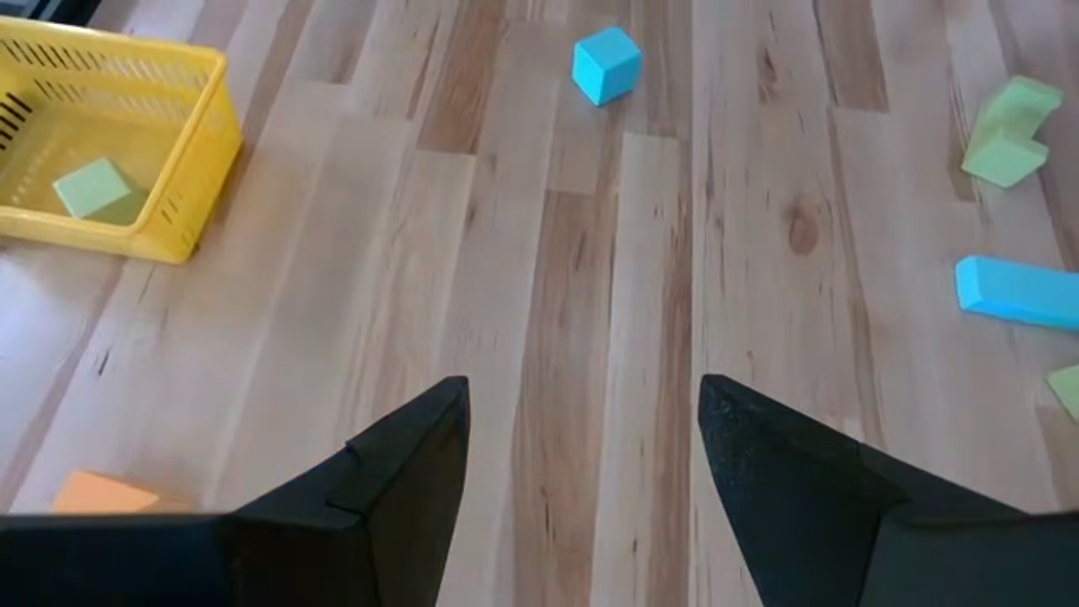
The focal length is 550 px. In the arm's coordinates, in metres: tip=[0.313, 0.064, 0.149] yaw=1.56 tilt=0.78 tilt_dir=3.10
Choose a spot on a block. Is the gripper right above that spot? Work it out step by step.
Block: at (604, 53)
Spot straight below the gripper: (555, 494)
Error right in the picture ≈ 0.032 m
Error up in the picture ≈ 0.256 m
Picture right, in the arm's axes = (cos(yaw), sin(yaw)) = (cos(1.56), sin(1.56)) = (0.011, 1.000)
Picture up, in the arm's axes = (-sin(yaw), cos(yaw)) = (-1.000, 0.011)
Move = error right * picture right + error up * picture up = 0.032 * (0.011, 1.000) + 0.256 * (-1.000, 0.011) = (-0.256, 0.035) m
Target = tip + move = (0.313, 0.064) + (-0.256, 0.035) = (0.057, 0.099) m
Length of the move = sqrt((-0.256)^2 + 0.035^2) = 0.258 m
Lined up (within 0.02 m)? 0.258 >= 0.02, so no
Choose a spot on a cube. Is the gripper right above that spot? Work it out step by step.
Cube: at (103, 199)
Spot straight below the gripper: (555, 494)
Error right in the picture ≈ -0.235 m
Error up in the picture ≈ 0.142 m
Picture right, in the arm's axes = (cos(yaw), sin(yaw)) = (cos(1.56), sin(1.56)) = (0.011, 1.000)
Picture up, in the arm's axes = (-sin(yaw), cos(yaw)) = (-1.000, 0.011)
Move = error right * picture right + error up * picture up = -0.235 * (0.011, 1.000) + 0.142 * (-1.000, 0.011) = (-0.145, -0.233) m
Target = tip + move = (0.313, 0.064) + (-0.145, -0.233) = (0.168, -0.169) m
Length of the move = sqrt((-0.145)^2 + (-0.233)^2) = 0.274 m
Lined up (within 0.02 m)? 0.274 >= 0.02, so no
